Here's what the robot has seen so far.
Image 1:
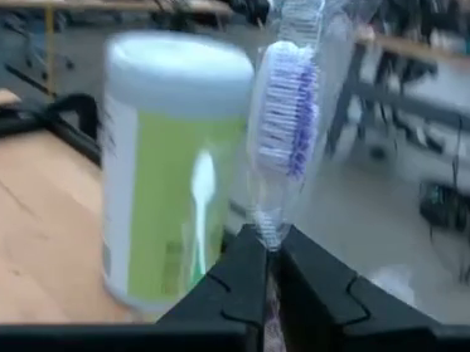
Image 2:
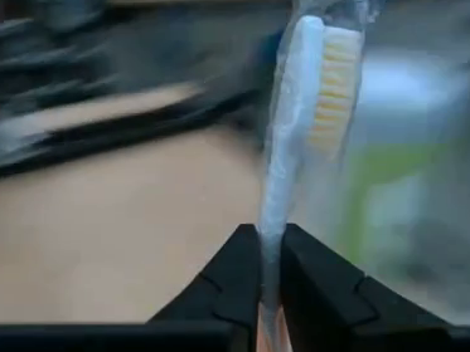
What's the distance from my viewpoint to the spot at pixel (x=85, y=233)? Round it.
45 cm
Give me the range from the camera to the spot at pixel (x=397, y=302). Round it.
7 cm
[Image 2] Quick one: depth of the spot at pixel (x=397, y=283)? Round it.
39 cm
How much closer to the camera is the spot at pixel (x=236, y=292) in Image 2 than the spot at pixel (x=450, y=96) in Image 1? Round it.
250 cm
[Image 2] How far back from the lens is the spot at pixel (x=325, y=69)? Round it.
11 cm
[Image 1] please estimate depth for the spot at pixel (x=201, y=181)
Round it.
27 cm
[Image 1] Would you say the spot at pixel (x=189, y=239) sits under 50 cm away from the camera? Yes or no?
Yes
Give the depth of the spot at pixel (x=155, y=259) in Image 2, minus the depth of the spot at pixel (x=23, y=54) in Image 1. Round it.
-283 cm
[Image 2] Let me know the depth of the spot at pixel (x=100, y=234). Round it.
45 cm
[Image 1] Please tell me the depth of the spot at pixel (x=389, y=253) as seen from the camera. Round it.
197 cm
